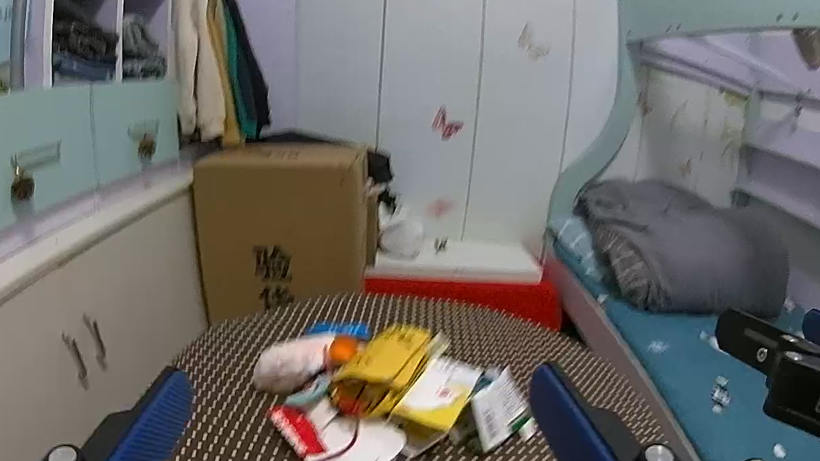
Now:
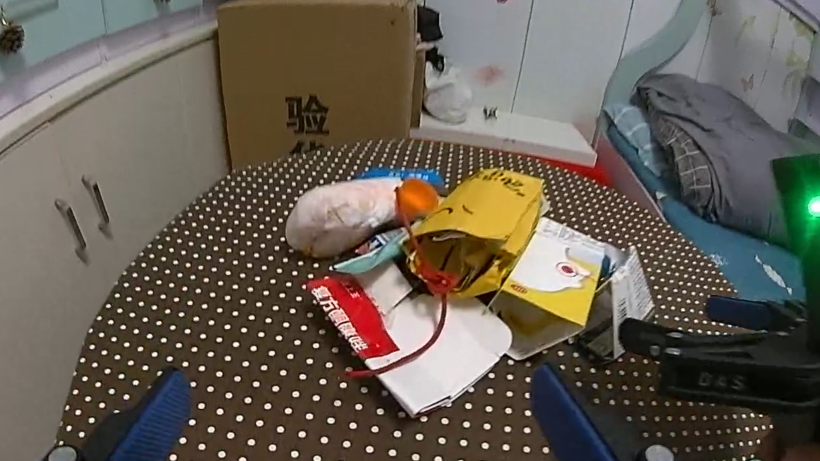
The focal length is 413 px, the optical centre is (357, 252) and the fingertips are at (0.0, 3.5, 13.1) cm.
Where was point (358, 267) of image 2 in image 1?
[302, 400]
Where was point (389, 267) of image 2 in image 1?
[322, 399]
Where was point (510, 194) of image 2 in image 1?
[400, 348]
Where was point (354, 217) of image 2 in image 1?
[298, 368]
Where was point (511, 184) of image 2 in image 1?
[403, 340]
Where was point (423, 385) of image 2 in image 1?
out of view
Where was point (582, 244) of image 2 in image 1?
[462, 372]
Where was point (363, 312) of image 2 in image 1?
[306, 428]
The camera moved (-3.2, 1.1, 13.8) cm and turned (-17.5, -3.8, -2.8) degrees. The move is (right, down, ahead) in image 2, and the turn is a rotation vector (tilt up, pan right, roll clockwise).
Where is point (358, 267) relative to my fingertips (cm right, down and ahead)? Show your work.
Match in image 1: (302, 400)
Lens distortion: too large to triangulate
Estimated depth ~ 25.1 cm
Right of the camera = (x - centre x) * depth / focal length = (358 - 357) * 25.1 / 413 = 0.1 cm
Down from the camera = (y - centre y) * depth / focal length = (267 - 252) * 25.1 / 413 = 0.9 cm
From the fingertips = (right, down, depth) - fingertips = (0.1, 0.9, 25.1) - (0.0, 3.5, 13.1) = (0.1, -2.6, 12.0) cm
Between the fingers? no
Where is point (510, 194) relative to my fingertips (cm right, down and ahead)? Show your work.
Match in image 1: (400, 348)
Lens distortion: too large to triangulate
Estimated depth ~ 24.9 cm
Right of the camera ~ 9.7 cm
Down from the camera ~ -3.7 cm
From the fingertips = (right, down, depth) - fingertips = (9.7, -3.7, 24.9) - (0.0, 3.5, 13.1) = (9.7, -7.2, 11.8) cm
Between the fingers? no
